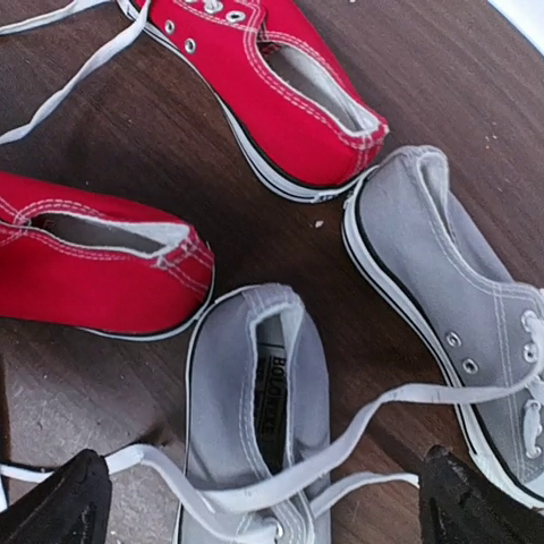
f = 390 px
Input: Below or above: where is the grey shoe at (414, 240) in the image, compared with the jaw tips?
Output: Above
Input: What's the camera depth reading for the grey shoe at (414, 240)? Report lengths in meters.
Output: Approximately 0.155 metres
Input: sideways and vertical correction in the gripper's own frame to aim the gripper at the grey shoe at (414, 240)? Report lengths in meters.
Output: Right: 0.065 metres, then up: 0.036 metres
